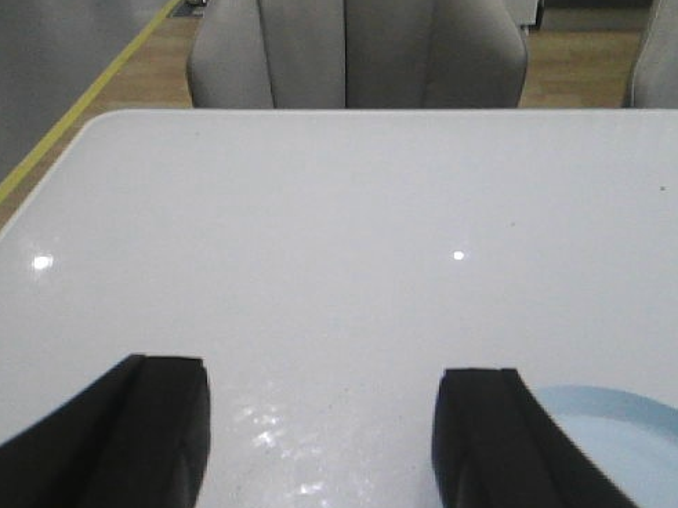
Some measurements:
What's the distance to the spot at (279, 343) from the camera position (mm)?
504 mm.

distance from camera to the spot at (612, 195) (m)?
0.659 m.

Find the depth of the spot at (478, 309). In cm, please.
53.0 cm.

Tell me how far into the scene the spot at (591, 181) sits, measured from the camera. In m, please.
0.680 m.

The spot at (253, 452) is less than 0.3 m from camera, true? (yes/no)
No.

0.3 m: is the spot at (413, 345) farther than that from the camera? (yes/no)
Yes.

